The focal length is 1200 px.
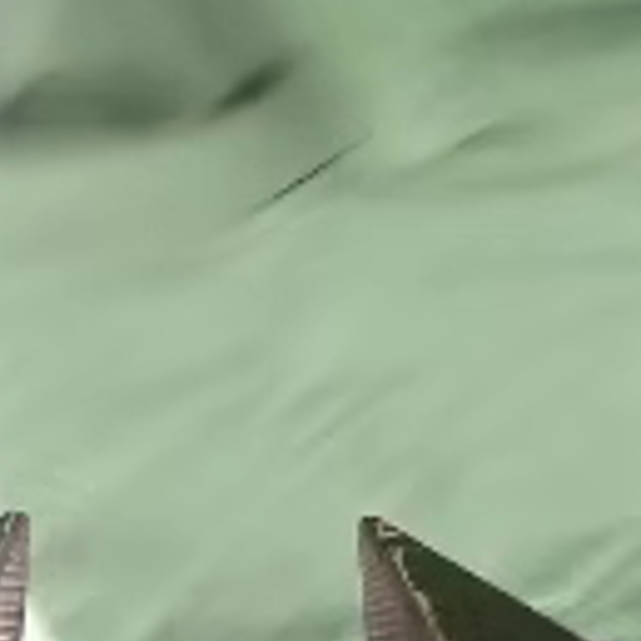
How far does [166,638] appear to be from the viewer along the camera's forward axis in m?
0.303

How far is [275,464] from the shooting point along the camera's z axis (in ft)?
0.916

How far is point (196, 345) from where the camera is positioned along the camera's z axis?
0.815 ft

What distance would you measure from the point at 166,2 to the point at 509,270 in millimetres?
106

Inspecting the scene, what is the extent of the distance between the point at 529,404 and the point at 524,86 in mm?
91

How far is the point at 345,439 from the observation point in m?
0.283

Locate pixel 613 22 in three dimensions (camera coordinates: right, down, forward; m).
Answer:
(0.057, -0.058, 0.241)

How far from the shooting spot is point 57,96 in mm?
202

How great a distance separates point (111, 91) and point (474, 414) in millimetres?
132

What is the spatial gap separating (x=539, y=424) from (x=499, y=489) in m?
0.022

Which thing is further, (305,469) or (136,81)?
(305,469)

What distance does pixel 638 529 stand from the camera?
35.4 centimetres

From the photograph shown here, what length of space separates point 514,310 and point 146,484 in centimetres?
9.3

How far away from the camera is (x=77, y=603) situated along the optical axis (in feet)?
0.927

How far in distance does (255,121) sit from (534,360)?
10.6 centimetres

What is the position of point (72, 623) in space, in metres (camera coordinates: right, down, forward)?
(-0.061, 0.074, 0.286)

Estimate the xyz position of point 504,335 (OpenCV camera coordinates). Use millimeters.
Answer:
(43, 4, 283)

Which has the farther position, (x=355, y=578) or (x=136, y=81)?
(x=355, y=578)

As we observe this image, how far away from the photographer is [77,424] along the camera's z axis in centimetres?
24.9

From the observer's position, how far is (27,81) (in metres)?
0.198
